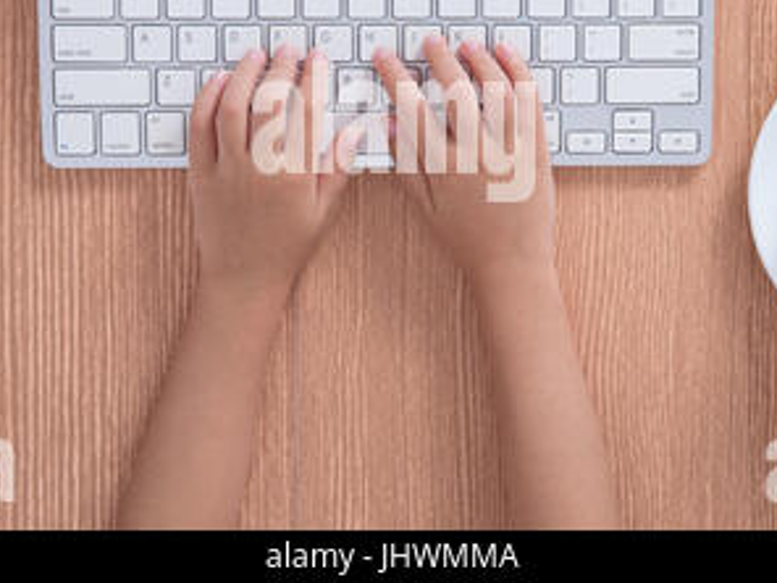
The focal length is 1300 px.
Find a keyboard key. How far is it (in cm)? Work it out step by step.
Location: (103, 87)
Opposite edges: (53, 87), (150, 87)
Size in pixels = 150 - 53 = 97 px
True size ≈ 4.1 cm
Distance = focal length · true size / size in pixels = 1300 · 4.1 / 97 = 54.9 cm
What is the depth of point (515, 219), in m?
0.55
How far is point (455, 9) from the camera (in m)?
0.55
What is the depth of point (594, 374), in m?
0.56
